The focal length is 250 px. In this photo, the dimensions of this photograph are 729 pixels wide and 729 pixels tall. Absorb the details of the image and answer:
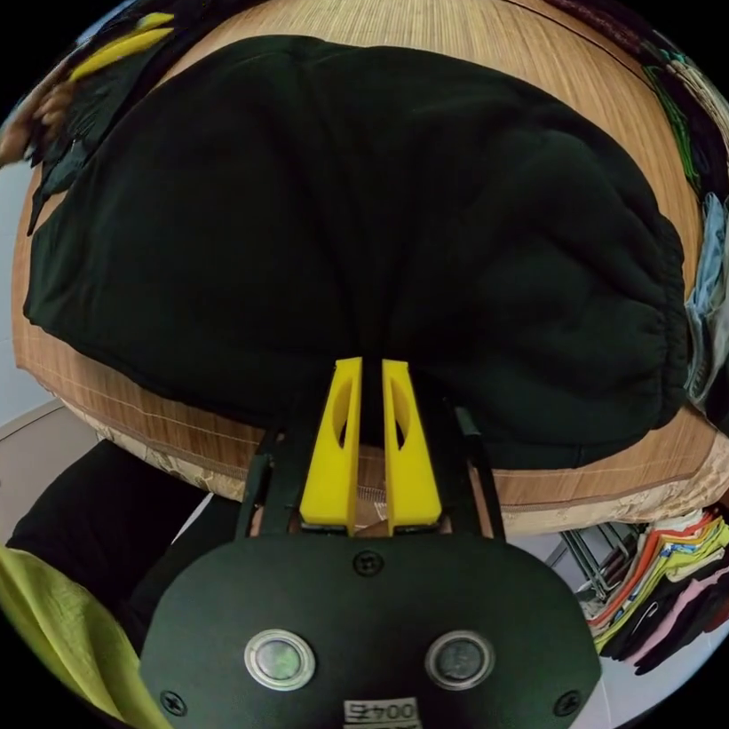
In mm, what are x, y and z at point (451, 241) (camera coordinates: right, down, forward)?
(44, -64, 115)

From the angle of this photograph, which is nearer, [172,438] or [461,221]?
[461,221]

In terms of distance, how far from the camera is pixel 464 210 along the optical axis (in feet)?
0.35

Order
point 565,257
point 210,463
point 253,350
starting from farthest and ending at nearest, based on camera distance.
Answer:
point 210,463
point 253,350
point 565,257

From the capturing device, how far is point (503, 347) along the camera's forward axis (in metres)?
0.12

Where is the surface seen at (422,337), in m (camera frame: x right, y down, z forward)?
(0.031, -0.015, 0.132)

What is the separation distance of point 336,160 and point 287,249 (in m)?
0.06

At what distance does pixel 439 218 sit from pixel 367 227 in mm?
38

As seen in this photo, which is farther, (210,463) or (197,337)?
(210,463)

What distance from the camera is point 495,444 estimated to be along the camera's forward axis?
0.14 metres

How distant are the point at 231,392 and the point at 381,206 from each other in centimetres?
14.7

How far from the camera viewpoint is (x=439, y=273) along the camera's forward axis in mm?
121

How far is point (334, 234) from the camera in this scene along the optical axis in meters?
0.12

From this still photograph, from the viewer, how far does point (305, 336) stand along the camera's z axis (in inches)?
5.53

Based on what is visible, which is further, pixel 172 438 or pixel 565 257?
pixel 172 438

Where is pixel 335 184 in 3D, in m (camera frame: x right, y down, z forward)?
(-0.017, -0.097, 0.113)

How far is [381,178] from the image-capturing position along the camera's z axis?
0.11m

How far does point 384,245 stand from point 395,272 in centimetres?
1.5

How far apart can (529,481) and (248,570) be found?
0.21m

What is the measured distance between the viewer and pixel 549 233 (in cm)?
10.0

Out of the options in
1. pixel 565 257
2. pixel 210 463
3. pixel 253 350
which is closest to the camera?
pixel 565 257

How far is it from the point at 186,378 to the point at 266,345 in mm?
77

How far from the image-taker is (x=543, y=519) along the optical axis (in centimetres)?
17.3
